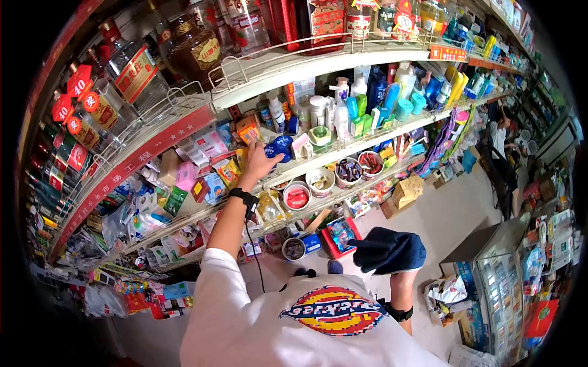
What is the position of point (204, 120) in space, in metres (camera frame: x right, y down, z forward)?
(-0.182, -0.127, 0.304)

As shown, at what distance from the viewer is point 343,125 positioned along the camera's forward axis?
597 millimetres

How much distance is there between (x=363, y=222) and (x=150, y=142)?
1622 mm

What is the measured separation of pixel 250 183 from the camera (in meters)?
0.50

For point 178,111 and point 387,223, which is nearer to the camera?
point 178,111

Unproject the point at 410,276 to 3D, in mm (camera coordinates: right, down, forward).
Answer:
(243, 199, 337)

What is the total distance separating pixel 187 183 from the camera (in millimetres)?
633

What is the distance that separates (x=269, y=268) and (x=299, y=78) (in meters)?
1.34

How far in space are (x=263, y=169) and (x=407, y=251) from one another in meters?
0.44

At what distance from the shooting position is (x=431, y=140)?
3.673 ft

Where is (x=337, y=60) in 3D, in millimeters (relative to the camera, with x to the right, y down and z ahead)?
(74, -263, 319)

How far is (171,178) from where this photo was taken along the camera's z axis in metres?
0.59

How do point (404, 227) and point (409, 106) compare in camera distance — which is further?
point (404, 227)

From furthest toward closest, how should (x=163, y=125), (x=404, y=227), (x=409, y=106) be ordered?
(x=404, y=227)
(x=409, y=106)
(x=163, y=125)

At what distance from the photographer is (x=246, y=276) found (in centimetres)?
135.2

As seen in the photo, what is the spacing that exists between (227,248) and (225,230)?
4.3 cm

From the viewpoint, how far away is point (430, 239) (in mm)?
1497

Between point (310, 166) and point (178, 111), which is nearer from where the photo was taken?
point (178, 111)

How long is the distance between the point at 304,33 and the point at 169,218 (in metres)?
0.74

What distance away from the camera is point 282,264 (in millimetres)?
1480

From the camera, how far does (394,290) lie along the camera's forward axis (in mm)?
361

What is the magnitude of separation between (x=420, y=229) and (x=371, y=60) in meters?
1.73

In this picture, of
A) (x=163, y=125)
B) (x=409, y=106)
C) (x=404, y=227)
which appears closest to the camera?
(x=163, y=125)
